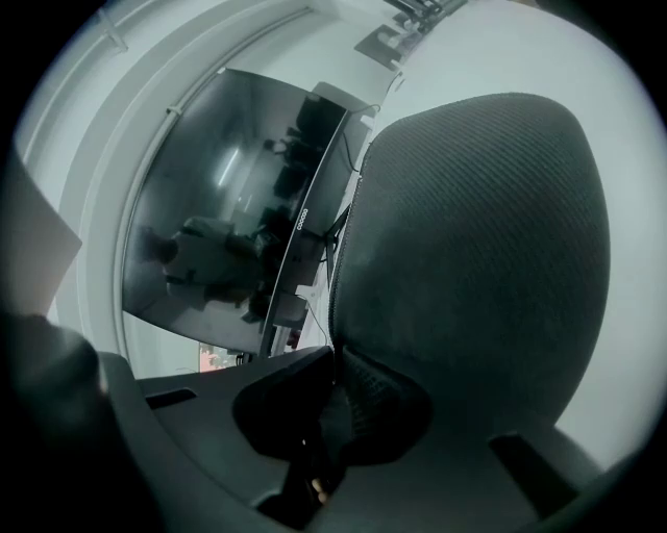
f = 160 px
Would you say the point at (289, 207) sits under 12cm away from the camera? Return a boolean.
False
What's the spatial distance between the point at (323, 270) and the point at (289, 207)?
19.8cm or so.
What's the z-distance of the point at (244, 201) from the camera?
Looks like 26.2cm.
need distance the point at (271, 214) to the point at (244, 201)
They're about 5.9cm apart.
